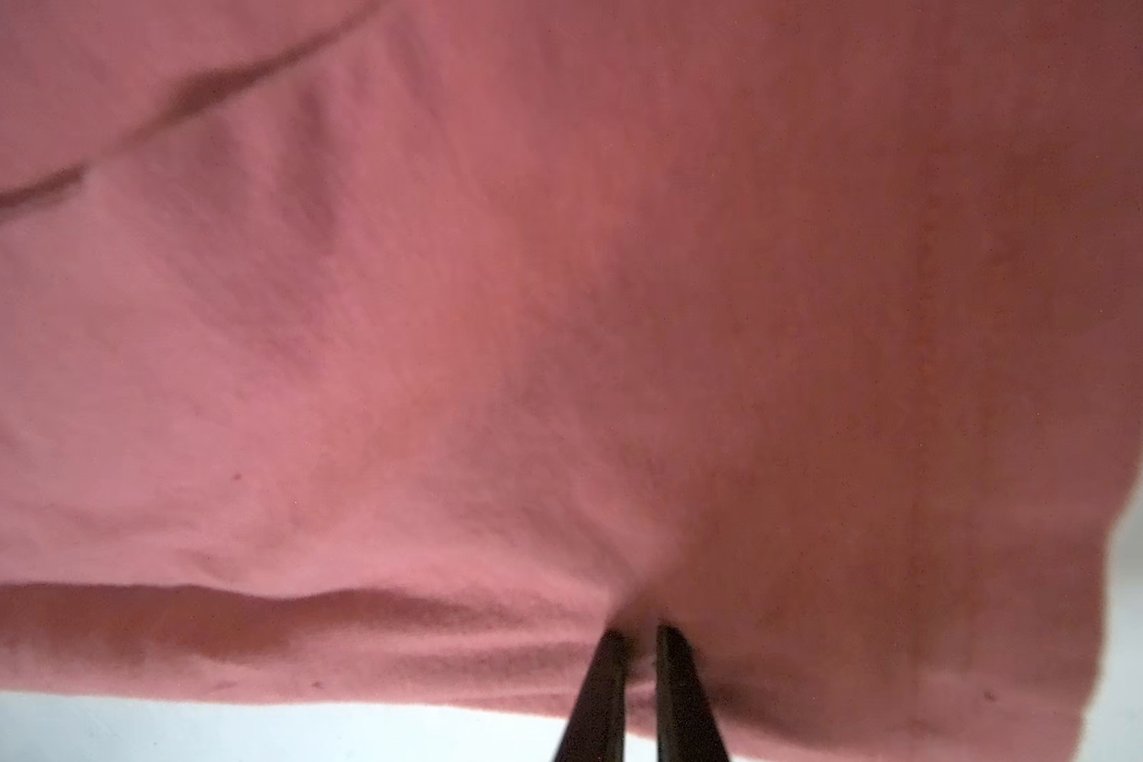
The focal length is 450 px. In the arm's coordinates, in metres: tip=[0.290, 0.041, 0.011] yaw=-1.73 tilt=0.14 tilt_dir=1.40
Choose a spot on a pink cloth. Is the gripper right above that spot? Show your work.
Pink cloth: pixel (494, 327)
Where the gripper would land: (632, 657)
Gap right in the picture ≈ -0.022 m
Gap up in the picture ≈ 0.064 m
Picture right, in the arm's axes = (cos(yaw), sin(yaw)) = (cos(-1.73), sin(-1.73)) = (-0.159, -0.987)
Picture up, in the arm's axes = (-sin(yaw), cos(yaw)) = (0.987, -0.159)
Move = gap right × picture right + gap up × picture up = -0.022 × (-0.159, -0.987) + 0.064 × (0.987, -0.159) = (0.067, 0.012) m
Goal = tip + move = (0.290, 0.041) + (0.067, 0.012) = (0.357, 0.053) m
Length of the move = √(0.067² + 0.012²) = 0.068 m
Lined up (within 0.02 m)? 0.068 ≥ 0.02, so no
